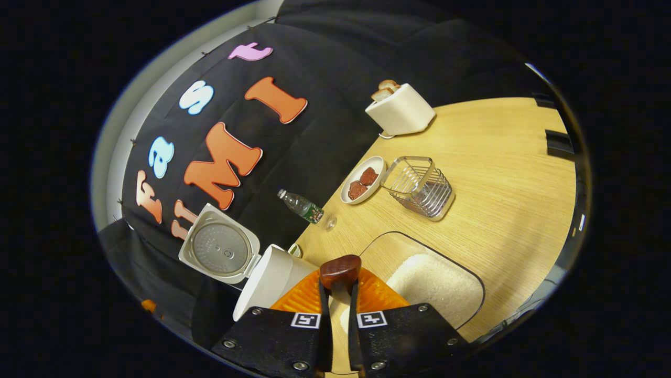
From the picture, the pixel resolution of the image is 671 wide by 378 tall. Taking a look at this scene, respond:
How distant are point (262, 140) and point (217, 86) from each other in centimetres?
44.9

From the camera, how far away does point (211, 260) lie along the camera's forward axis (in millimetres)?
357

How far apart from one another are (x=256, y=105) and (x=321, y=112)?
302mm

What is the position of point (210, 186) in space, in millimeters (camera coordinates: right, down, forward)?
(-579, -30, 616)

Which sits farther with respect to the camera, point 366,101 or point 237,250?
point 366,101

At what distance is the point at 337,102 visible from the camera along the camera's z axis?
683 mm

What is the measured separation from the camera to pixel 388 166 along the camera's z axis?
1.655 ft

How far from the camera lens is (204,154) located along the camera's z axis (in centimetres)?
56.8

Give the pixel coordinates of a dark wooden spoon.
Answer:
(341, 270)

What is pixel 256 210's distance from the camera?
72.0cm

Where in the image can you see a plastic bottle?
(301,206)

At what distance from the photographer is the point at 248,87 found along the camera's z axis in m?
0.56

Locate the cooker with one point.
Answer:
[270,283]

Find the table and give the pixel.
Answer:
(503,172)

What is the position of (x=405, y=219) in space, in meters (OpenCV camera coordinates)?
(0.135, 0.061, 0.306)

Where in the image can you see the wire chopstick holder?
[419,186]

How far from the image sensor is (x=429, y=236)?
232mm

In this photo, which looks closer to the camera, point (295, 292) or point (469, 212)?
point (295, 292)

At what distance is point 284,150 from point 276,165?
0.08 metres

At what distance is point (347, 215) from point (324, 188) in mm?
295

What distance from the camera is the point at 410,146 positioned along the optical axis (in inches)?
17.98

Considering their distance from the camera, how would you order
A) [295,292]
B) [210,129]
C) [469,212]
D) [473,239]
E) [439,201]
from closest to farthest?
[295,292]
[473,239]
[469,212]
[439,201]
[210,129]
